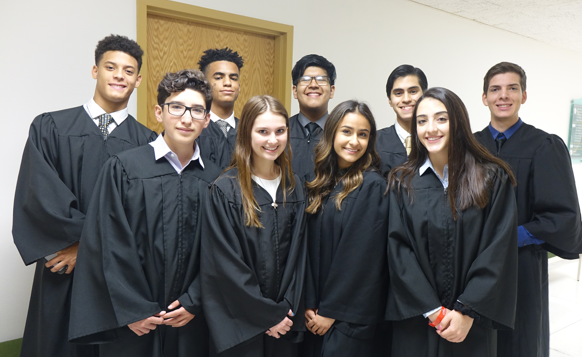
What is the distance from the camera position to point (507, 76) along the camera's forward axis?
260cm

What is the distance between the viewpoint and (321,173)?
2.20 meters

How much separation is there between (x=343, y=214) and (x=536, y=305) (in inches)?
50.5

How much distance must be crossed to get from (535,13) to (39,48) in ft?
17.5

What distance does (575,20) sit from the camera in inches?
213

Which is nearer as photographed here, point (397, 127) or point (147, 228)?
point (147, 228)

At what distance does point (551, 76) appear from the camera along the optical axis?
6821 mm

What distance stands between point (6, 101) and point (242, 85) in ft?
5.98

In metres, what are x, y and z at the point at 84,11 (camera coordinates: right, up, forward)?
(-1.43, 1.16, 2.95)

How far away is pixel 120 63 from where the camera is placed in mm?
2272

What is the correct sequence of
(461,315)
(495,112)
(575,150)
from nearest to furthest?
(461,315) → (495,112) → (575,150)

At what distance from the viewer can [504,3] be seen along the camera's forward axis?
15.8 ft

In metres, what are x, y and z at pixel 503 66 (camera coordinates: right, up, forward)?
(1.31, 0.69, 2.63)

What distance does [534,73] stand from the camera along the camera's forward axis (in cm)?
655

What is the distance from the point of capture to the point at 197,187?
1.95 metres

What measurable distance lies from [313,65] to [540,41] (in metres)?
5.42

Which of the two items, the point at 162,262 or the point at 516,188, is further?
the point at 516,188

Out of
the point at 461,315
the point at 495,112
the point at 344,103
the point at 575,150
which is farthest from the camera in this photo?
the point at 575,150

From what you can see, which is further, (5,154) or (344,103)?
(5,154)

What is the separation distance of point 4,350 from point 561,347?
4.28 m

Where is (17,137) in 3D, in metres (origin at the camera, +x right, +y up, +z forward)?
(-1.83, 0.27, 2.83)

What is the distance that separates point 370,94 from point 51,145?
328 centimetres

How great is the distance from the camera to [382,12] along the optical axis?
15.0ft
